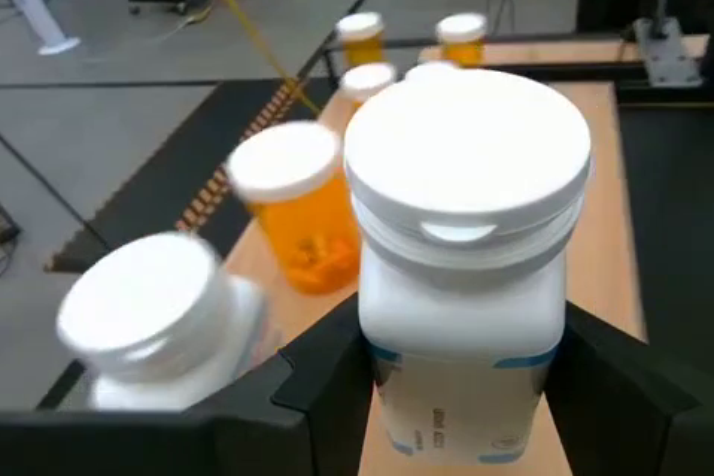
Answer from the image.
Going left to right through the image, is the white bottle located at 470,141 the first of the white bottle located at 470,141 and the translucent orange pill bottle located at 283,164 you would count?
(A) no
(B) yes
(A) no
Which side edge of the image does the white bottle located at 470,141 manage to be nearer to than the translucent orange pill bottle located at 283,164, left or right?
(A) right
(B) left
(A) right
If the photo were flipped upside down, which of the white cap located at 459,29 or the translucent orange pill bottle located at 283,164 would end up nearer the top edge?
(A) the white cap
(B) the translucent orange pill bottle
(B) the translucent orange pill bottle
